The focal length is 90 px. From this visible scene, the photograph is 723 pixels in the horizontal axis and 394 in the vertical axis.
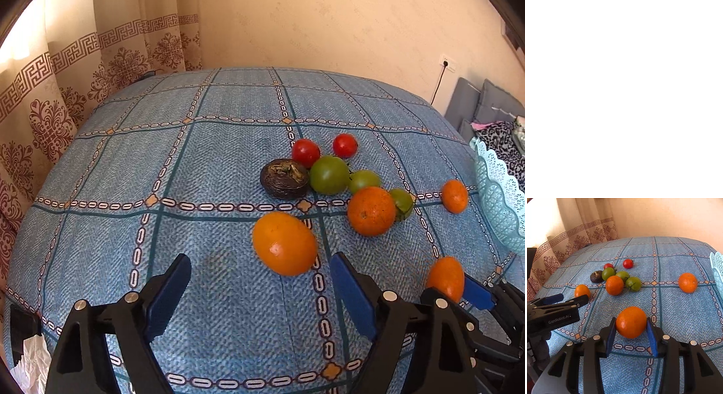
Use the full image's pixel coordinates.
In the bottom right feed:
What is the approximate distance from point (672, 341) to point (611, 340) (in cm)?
5.6

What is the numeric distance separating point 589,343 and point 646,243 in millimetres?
408

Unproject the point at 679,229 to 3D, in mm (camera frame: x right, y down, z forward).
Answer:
(596, -756, 705)

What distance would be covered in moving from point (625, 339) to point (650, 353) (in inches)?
1.65

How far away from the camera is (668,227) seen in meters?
0.74

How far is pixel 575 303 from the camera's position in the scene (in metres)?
0.13

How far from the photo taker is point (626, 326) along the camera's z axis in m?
0.10

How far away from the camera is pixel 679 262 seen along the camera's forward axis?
21.1 cm

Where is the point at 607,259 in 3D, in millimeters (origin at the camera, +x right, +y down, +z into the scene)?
(-63, -128, 304)

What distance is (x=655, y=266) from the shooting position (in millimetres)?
215

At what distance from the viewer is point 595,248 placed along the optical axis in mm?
420

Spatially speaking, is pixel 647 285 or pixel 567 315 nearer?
pixel 567 315

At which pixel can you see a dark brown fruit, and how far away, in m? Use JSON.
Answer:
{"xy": [596, 276], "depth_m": 0.213}

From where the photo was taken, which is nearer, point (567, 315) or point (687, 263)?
point (567, 315)

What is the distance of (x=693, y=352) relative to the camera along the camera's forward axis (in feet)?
0.15

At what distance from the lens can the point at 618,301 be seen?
174 millimetres

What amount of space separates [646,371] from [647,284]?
0.16 meters

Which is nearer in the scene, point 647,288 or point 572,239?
point 647,288
